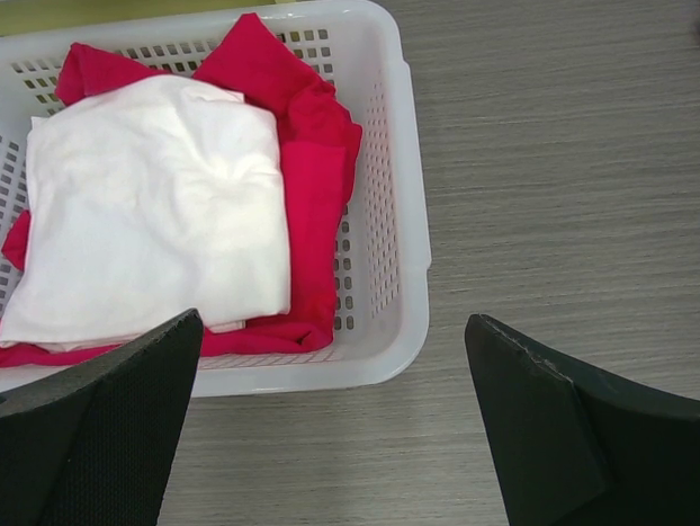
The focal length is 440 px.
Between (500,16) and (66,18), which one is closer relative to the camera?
(66,18)

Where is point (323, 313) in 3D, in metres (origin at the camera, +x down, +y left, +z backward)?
(0.036, 0.019, -0.313)

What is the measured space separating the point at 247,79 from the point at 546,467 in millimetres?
318

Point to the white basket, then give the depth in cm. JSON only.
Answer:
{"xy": [405, 276], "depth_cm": 24.1}

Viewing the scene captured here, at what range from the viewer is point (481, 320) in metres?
0.140

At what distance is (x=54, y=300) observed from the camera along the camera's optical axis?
313 mm

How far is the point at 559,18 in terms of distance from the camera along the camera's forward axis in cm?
42.4

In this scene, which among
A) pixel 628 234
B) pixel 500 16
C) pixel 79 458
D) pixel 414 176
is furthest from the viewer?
pixel 500 16

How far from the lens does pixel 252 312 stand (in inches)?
11.57

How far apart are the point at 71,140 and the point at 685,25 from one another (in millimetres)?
546

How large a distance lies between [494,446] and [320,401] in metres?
0.213

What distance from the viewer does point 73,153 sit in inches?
13.12

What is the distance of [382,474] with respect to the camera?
30.4cm

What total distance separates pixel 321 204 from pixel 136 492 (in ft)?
0.804

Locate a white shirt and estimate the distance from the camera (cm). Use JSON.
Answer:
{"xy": [155, 211], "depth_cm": 31.2}

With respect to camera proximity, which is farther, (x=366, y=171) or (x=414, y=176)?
(x=366, y=171)

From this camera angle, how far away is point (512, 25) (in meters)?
0.426

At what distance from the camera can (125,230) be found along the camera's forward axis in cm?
31.7

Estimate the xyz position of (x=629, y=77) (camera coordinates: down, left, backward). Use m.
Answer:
(-0.168, -0.252, -0.397)
